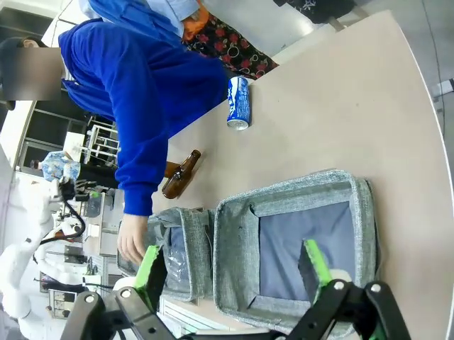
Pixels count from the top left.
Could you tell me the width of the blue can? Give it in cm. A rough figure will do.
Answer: 5 centimetres
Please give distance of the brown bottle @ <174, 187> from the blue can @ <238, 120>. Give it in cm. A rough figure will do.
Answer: 33 centimetres
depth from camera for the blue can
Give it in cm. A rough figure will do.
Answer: 58 centimetres
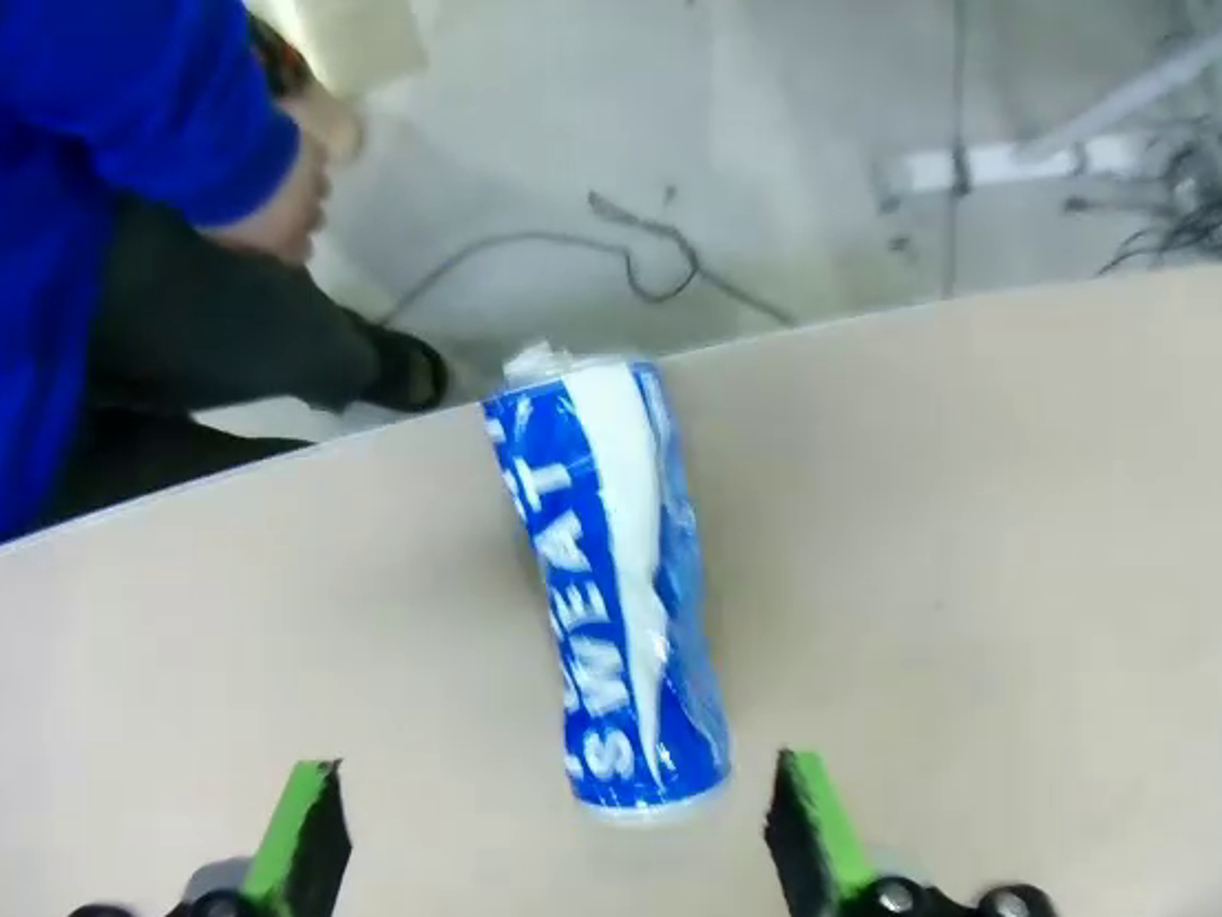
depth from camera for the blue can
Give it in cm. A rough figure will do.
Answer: 21 centimetres
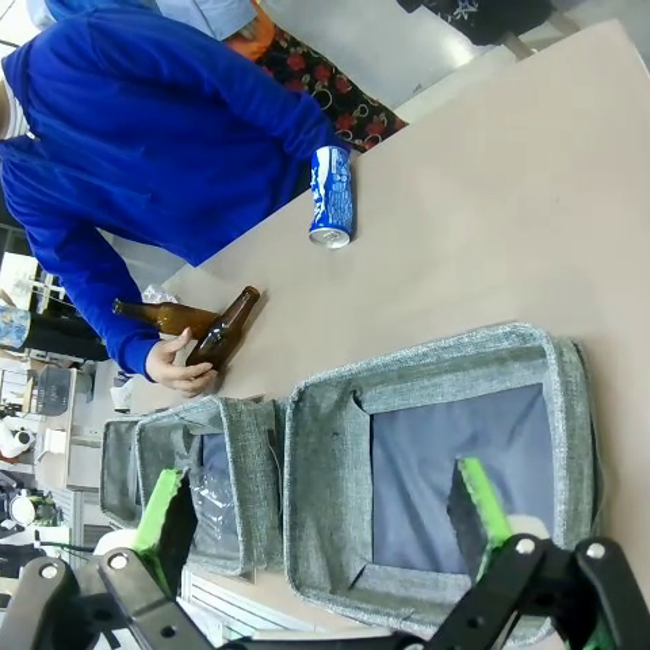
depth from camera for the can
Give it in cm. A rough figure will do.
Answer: 59 centimetres
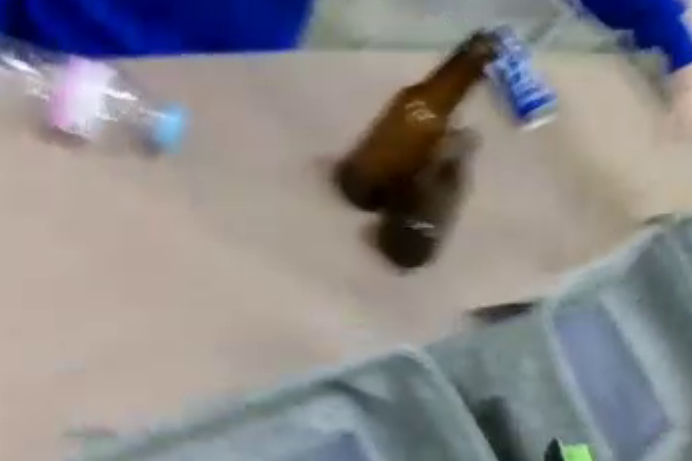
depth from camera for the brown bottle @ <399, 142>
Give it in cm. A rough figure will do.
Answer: 56 centimetres
